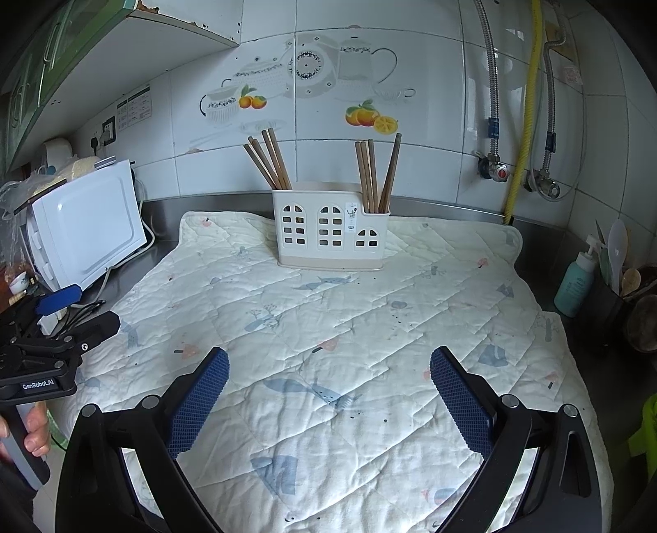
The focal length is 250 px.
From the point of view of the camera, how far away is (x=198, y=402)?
7.0 centimetres

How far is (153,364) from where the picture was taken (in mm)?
252

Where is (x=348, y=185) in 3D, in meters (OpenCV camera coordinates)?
(0.036, -0.167, 0.427)

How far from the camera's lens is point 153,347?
276 millimetres

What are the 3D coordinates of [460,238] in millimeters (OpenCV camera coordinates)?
(265, -80, 452)

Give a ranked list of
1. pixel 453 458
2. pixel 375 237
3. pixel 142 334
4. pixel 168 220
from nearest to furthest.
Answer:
pixel 453 458
pixel 142 334
pixel 375 237
pixel 168 220

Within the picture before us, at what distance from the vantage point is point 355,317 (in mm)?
340

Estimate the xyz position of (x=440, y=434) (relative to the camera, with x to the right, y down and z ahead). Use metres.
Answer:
(0.107, 0.147, 0.189)

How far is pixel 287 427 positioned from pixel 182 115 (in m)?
0.660

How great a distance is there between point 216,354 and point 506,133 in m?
0.571

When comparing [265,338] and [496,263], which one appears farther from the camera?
[496,263]

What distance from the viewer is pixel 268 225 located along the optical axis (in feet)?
1.669

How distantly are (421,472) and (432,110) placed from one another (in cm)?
53.9

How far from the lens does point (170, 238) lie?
618 mm

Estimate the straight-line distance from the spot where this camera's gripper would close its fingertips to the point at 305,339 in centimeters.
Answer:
18.2

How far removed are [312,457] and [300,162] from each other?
493 mm

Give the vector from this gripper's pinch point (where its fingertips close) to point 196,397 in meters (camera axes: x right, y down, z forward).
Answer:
(-0.045, 0.003, -0.060)

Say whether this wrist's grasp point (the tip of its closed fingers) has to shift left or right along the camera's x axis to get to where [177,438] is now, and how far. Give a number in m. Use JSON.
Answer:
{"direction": "left", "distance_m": 0.045}

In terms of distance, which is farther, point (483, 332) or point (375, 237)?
point (375, 237)

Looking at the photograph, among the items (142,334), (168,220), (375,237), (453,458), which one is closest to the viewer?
(453,458)

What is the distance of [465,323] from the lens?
12.54 inches

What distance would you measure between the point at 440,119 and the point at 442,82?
0.265ft

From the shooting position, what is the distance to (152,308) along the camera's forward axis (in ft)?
1.129

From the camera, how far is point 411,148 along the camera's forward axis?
419mm

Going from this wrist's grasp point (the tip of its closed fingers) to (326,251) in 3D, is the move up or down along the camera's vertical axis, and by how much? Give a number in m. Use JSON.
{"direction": "up", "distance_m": 0.083}

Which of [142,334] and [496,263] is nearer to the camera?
[142,334]

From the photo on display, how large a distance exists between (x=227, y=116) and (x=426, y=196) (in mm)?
458
